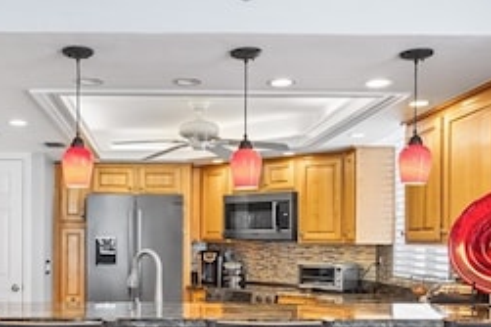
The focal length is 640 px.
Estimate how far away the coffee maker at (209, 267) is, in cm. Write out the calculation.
Edges: (210, 246), (210, 288)
Real size ≈ 39.8 cm
Size in pixels = 288 − 246 = 42 px
Distance from the camera = focal length × real size ÷ size in pixels = 640 × 39.8 ÷ 42 = 606.5 cm
